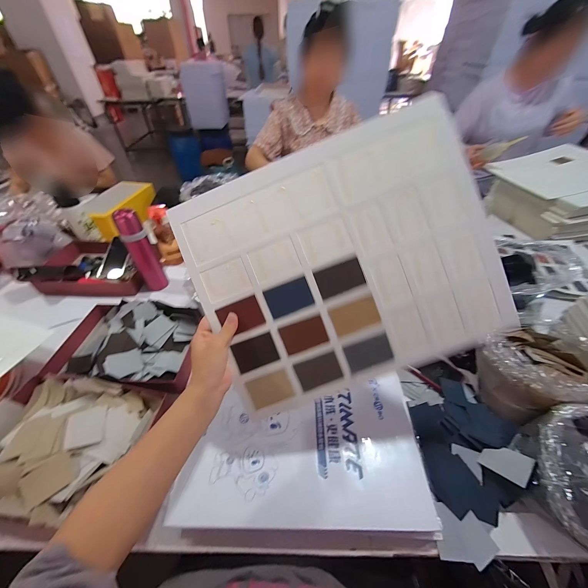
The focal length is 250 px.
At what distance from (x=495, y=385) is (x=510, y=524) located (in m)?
0.219

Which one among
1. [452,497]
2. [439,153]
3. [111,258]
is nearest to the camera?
[439,153]

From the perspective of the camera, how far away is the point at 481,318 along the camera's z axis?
0.369 metres

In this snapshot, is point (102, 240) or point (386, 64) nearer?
point (102, 240)

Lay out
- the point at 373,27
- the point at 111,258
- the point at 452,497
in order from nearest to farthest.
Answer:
the point at 452,497 → the point at 111,258 → the point at 373,27

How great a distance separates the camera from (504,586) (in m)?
0.638

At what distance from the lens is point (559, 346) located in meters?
0.538

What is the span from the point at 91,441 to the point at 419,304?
58.5cm

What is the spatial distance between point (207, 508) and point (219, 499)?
2.0 cm

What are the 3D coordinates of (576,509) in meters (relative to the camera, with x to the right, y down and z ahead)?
(0.385, 0.293, 0.344)

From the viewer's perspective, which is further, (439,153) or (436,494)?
(436,494)

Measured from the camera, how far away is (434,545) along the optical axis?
385 millimetres

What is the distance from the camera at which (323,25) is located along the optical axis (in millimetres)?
925

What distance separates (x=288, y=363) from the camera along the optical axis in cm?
38.0

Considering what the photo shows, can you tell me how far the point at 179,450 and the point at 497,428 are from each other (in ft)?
1.804

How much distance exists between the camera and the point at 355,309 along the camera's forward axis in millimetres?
371

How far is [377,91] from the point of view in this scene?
1.893 m

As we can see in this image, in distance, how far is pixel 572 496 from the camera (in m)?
0.350

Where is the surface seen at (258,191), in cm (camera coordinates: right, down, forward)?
(-5.2, -15.0, 36.9)

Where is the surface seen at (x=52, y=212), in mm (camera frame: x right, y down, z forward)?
(-811, -272, 847)

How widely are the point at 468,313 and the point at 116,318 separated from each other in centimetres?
77.7

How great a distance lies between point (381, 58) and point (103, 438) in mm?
2520

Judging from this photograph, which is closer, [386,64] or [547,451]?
[547,451]
